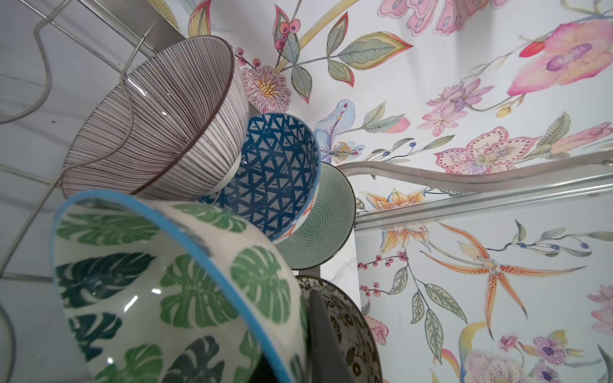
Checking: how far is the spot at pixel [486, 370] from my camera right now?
Maybe 402 millimetres.
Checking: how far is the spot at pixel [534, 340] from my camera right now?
Maybe 386 millimetres.
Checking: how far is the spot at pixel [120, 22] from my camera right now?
Maybe 162 millimetres.
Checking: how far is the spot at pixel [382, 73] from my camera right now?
Maybe 288 millimetres.
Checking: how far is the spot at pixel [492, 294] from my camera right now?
Maybe 439 millimetres.
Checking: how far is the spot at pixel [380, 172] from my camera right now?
Maybe 261 millimetres.
